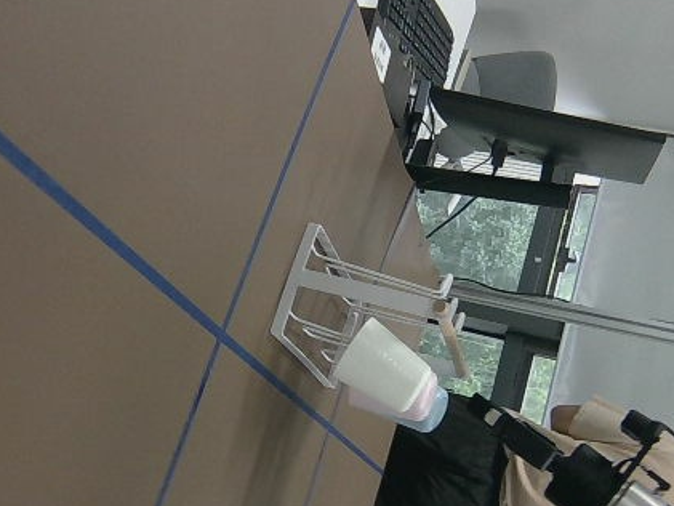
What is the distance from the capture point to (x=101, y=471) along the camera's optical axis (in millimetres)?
539

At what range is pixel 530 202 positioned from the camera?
1261 mm

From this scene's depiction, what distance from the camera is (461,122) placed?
1.162 meters

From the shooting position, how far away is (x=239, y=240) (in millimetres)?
677

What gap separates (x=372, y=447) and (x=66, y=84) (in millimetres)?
953

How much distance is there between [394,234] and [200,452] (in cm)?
55.1

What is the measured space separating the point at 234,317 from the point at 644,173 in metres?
0.794

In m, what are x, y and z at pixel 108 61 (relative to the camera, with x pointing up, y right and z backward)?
(0.119, -0.142, -0.468)

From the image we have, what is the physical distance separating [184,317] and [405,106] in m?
0.689

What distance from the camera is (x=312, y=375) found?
922mm

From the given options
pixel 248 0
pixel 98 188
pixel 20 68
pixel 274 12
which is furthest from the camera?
pixel 274 12

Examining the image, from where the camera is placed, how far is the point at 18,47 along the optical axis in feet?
1.310

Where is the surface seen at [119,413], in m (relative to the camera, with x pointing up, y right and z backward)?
(-0.119, -0.161, -0.546)

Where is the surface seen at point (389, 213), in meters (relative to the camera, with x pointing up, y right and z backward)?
(0.058, 0.078, -1.102)

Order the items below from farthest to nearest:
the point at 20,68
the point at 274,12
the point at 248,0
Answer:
the point at 274,12
the point at 248,0
the point at 20,68

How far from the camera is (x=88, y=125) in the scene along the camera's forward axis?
462 mm

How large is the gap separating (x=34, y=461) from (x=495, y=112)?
773 millimetres

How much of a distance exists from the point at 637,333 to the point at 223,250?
38.61 inches

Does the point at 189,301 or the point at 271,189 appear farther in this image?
the point at 271,189

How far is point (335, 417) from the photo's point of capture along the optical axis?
104.0cm

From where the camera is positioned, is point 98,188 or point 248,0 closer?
point 98,188

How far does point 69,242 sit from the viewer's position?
0.464 m

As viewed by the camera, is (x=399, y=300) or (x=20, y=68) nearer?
(x=20, y=68)
